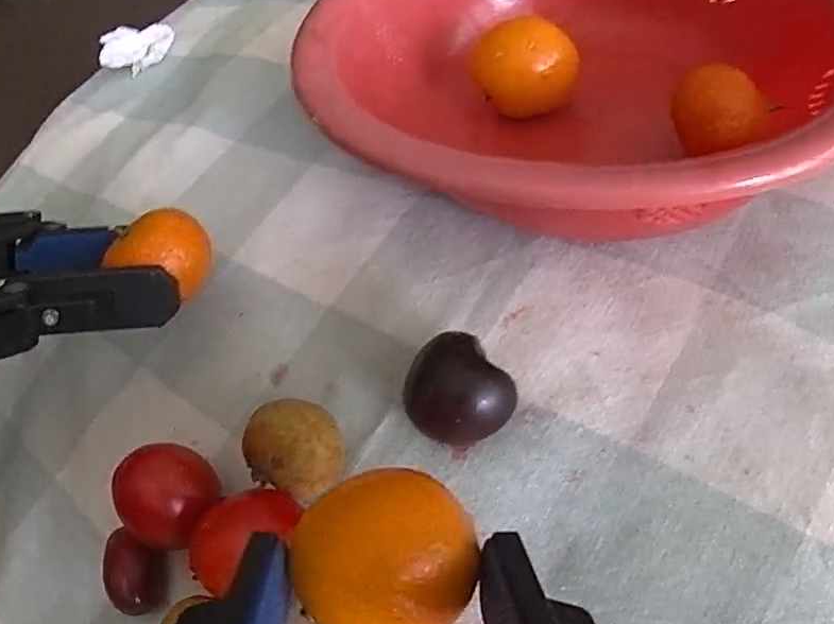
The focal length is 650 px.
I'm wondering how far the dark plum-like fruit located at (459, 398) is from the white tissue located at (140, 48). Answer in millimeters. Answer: Approx. 330 mm
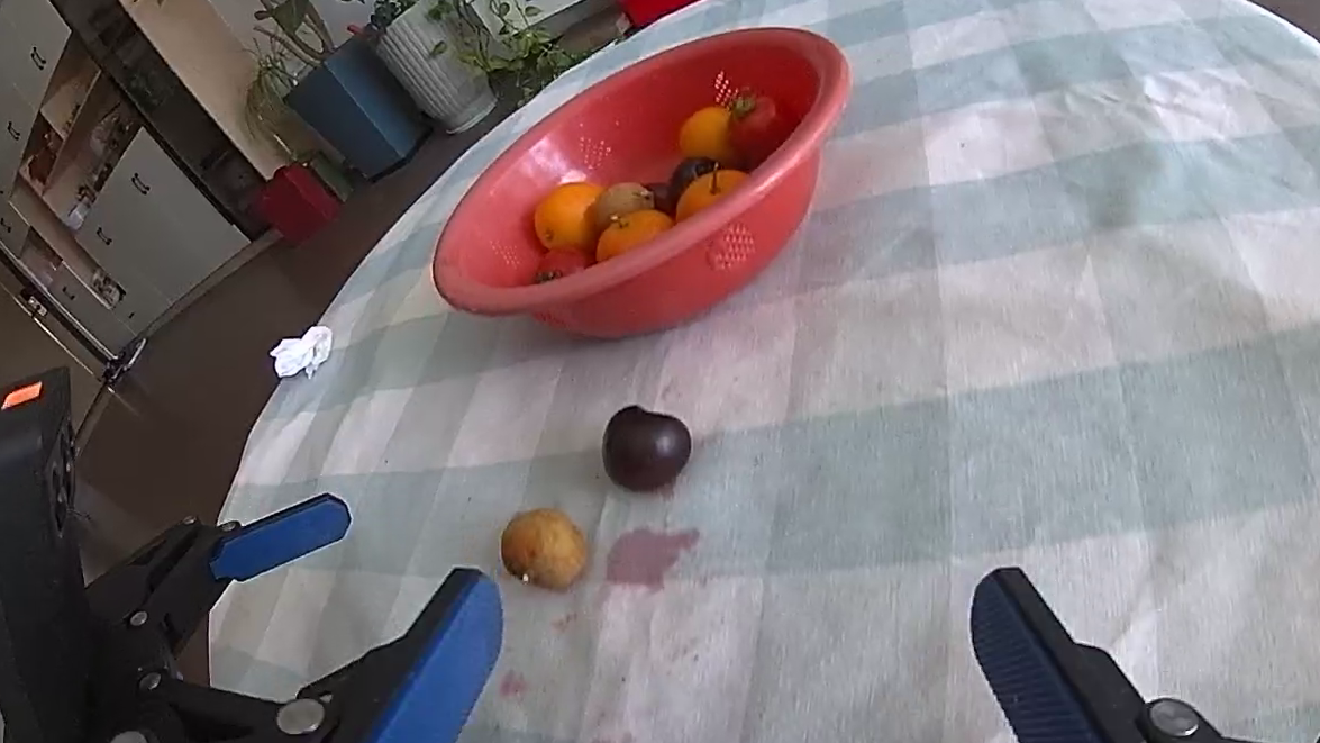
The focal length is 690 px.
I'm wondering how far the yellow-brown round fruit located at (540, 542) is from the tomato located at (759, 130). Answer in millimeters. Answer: Approx. 195 mm
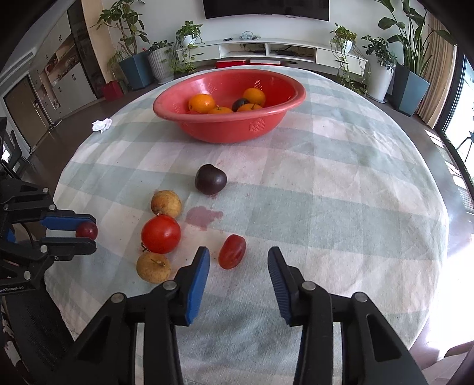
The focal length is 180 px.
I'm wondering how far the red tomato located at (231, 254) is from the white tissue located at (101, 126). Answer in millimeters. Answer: Approx. 389 mm
